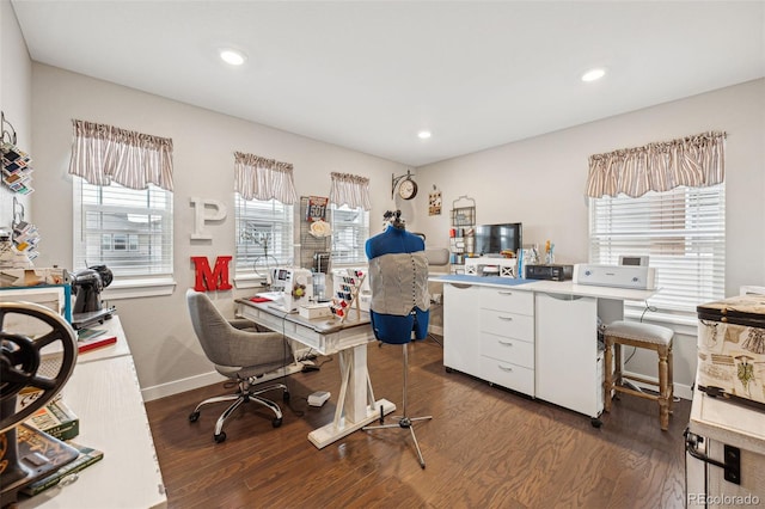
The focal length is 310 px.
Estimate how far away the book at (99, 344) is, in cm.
154.2
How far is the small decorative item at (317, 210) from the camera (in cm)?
367.4
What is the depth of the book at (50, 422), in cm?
79.4
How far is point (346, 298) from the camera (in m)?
2.119
